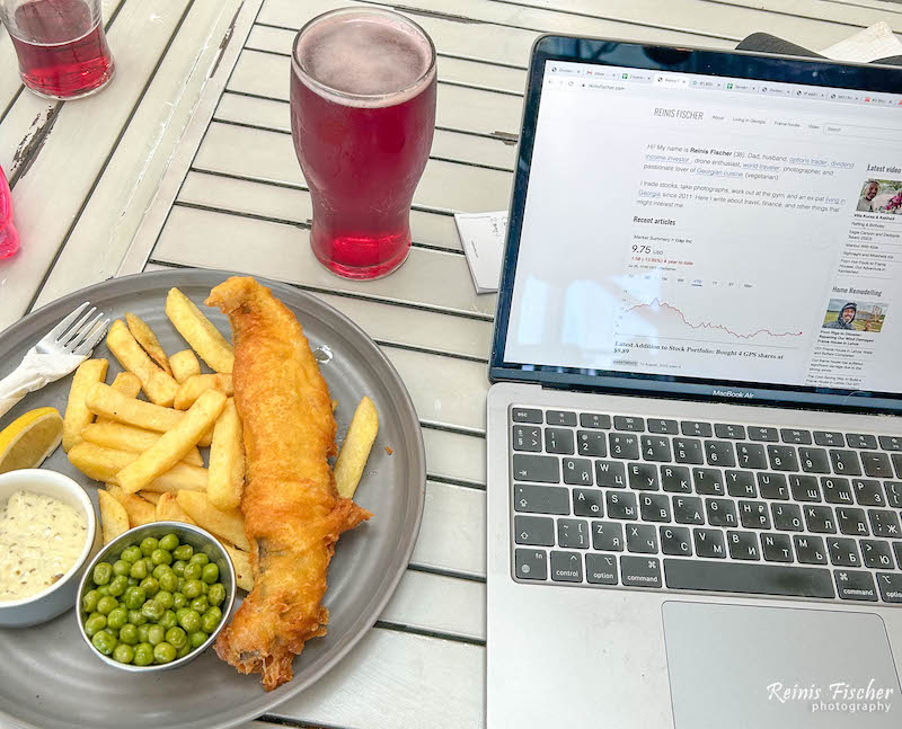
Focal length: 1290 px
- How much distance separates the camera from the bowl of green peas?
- About 0.674 m
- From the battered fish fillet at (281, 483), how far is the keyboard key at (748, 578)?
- About 0.266 m
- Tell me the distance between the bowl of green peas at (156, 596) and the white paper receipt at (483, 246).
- About 0.348 m
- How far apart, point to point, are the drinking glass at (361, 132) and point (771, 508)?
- About 0.328 m
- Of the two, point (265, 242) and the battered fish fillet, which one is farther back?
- Point (265, 242)
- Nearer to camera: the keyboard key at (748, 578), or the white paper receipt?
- The keyboard key
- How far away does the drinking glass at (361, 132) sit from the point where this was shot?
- About 0.766 m
